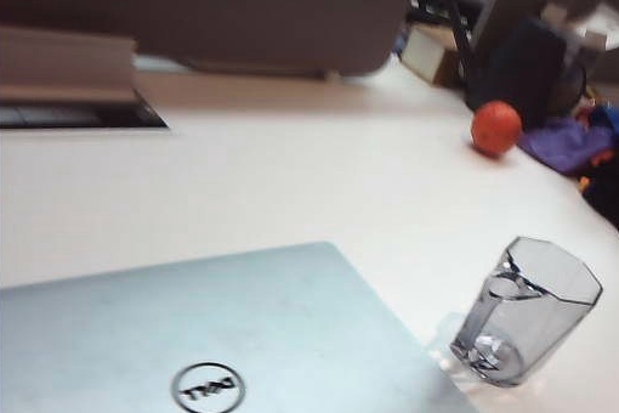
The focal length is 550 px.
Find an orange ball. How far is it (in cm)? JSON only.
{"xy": [497, 126], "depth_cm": 82.1}
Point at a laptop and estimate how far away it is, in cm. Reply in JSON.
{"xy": [230, 384], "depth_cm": 33.4}
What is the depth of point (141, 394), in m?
0.308
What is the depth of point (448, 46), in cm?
101.6
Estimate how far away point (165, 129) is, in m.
0.582
